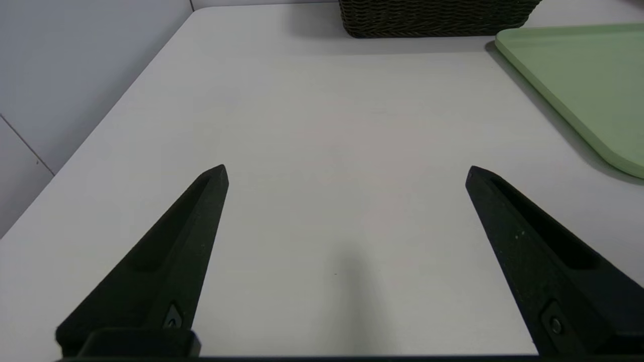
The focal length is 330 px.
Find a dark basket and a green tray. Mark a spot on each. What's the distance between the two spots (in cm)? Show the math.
Dark basket: pixel (374, 18), depth ≈ 40.9 cm
Green tray: pixel (580, 62), depth ≈ 36.0 cm
Difference across the image ≈ 23.5 cm
Depth difference = 40.9 - 36.0 = 4.9 cm
Distance = √(difference across the image² + depth difference²) = √(23.5² + 4.9²) = 24.0 cm
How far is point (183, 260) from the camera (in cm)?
8.0
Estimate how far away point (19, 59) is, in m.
0.26
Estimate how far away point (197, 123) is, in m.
0.31
